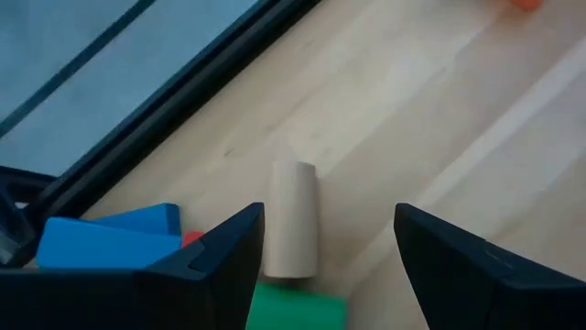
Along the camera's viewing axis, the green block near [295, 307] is 146mm out.
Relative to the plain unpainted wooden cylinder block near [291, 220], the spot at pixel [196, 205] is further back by 41mm.
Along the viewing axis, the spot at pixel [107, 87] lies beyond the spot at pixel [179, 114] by 1089mm.
